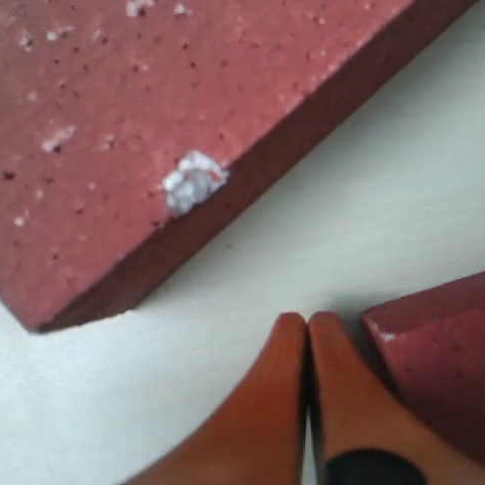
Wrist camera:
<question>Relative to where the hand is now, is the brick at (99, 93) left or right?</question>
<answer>left</answer>
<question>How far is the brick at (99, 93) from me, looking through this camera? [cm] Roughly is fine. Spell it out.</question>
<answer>nine centimetres</answer>
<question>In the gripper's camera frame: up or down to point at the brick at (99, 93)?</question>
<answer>up</answer>
